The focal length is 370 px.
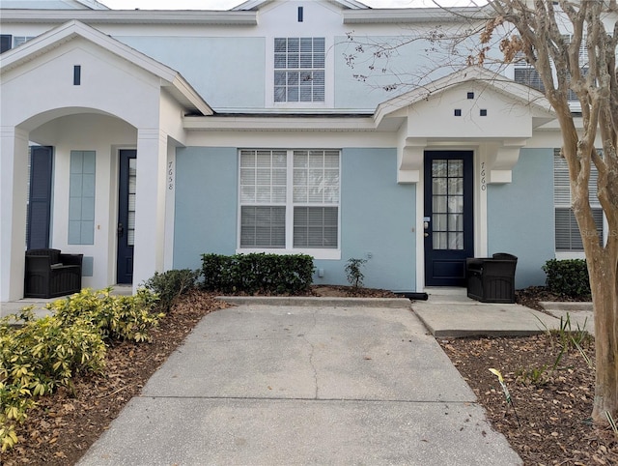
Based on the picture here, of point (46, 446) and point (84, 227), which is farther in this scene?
point (84, 227)

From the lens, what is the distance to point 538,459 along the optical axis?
2502 millimetres

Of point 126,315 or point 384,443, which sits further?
point 126,315

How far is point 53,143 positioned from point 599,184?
29.1ft

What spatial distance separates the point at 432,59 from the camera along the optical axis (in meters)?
8.45

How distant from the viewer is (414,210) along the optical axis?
24.1 feet

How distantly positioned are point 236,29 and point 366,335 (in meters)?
7.51

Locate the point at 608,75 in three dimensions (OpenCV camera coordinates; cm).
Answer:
(217, -114, 271)

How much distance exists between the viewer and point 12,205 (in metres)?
6.34

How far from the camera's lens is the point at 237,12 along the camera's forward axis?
8.41 meters

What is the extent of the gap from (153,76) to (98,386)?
4.90m

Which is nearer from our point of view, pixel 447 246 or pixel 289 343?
pixel 289 343

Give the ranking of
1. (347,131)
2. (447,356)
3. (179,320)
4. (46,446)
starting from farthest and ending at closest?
(347,131), (179,320), (447,356), (46,446)

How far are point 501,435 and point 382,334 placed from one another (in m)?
2.16

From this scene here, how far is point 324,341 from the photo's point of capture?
4.64 meters

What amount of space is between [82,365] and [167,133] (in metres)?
4.31

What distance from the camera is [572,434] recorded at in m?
2.72

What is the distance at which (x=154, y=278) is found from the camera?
5.62 meters

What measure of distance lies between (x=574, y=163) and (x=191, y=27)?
8.62 metres

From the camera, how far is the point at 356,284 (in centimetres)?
719

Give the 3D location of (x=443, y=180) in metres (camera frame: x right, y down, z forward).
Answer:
(2.74, -1.07, 7.61)

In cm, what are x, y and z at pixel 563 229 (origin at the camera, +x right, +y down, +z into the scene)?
(500, -7, 734)

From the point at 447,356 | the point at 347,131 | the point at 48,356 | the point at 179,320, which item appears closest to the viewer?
the point at 48,356
